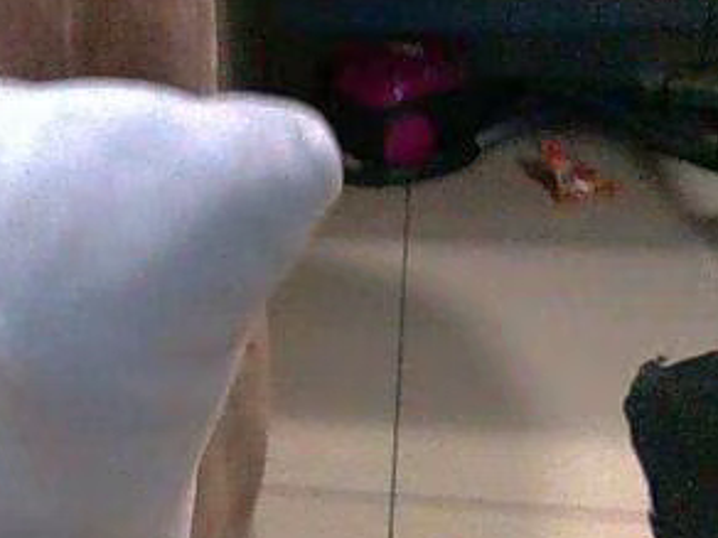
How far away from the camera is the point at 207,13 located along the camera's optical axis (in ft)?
1.742

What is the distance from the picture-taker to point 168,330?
0.360 feet

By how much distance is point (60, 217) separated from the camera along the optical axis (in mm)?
115

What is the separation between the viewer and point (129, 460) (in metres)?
0.115

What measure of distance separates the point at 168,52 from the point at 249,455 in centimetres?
26.0

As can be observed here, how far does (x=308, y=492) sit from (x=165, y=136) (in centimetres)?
86.6

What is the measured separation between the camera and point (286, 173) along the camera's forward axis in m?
0.112

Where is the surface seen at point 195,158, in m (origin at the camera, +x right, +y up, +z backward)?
(-0.018, 0.012, -0.106)

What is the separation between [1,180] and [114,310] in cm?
2.5

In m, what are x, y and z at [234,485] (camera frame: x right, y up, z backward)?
(-0.078, -0.134, -0.606)

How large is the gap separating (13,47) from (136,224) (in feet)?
1.575

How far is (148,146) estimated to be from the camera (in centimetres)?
10.8

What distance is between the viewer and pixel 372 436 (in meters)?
1.017

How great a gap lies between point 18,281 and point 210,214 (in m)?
0.025

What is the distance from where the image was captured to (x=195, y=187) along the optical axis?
0.350 feet

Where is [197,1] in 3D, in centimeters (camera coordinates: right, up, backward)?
(-8.6, 14.2, -52.3)

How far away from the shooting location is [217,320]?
0.369 ft
